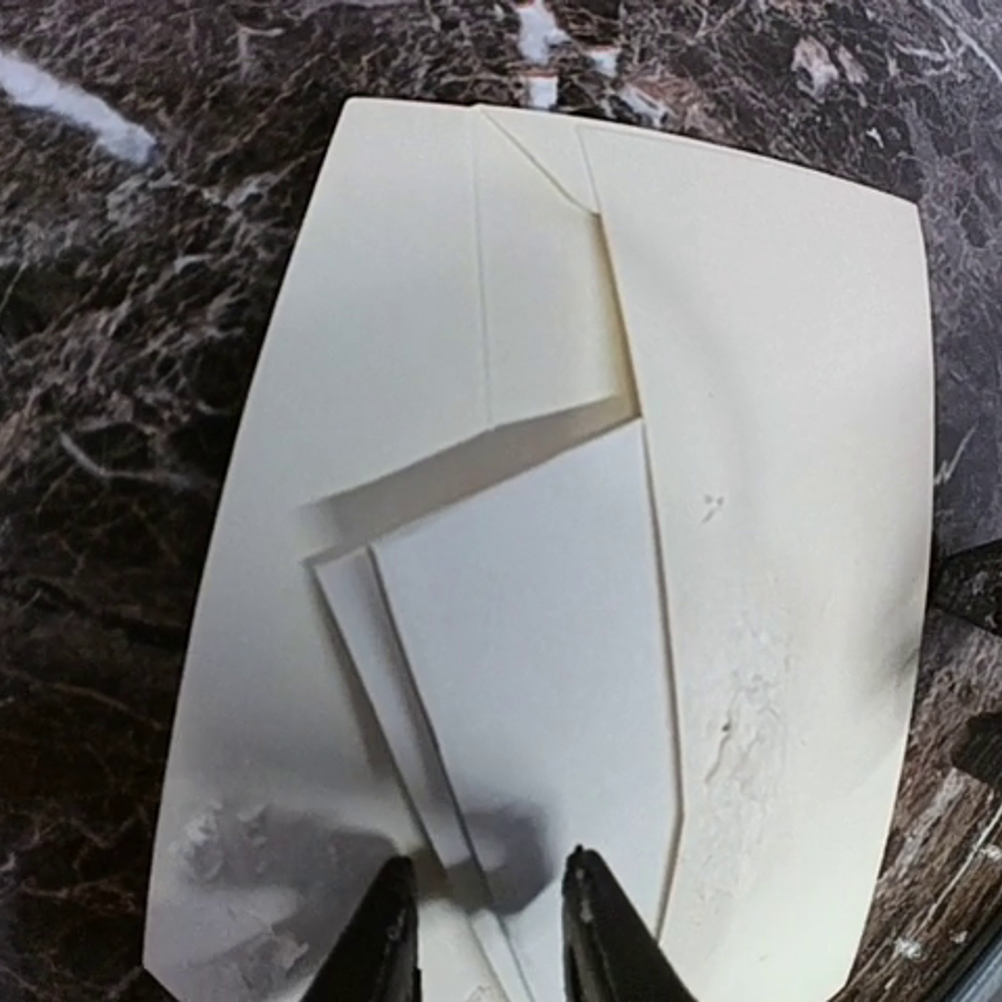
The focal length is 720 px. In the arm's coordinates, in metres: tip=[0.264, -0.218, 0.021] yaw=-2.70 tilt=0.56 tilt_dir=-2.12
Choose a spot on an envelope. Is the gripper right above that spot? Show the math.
Envelope: pixel (516, 282)
Where the gripper would land: (479, 867)
Error right in the image ≈ 0.008 m
Error up in the image ≈ 0.082 m
Image right, in the arm's axes = (cos(yaw), sin(yaw)) = (cos(-2.70), sin(-2.70)) = (-0.904, -0.427)
Image up, in the arm's axes = (-sin(yaw), cos(yaw)) = (0.427, -0.904)
Move = error right * image right + error up * image up = 0.008 * (-0.904, -0.427) + 0.082 * (0.427, -0.904) = (0.028, -0.078) m
Goal = tip + move = (0.264, -0.218) + (0.028, -0.078) = (0.292, -0.296) m
Length of the move = sqrt(0.028^2 + (-0.078)^2) = 0.083 m
Lined up (within 0.02 m)? 0.083 >= 0.02, so no
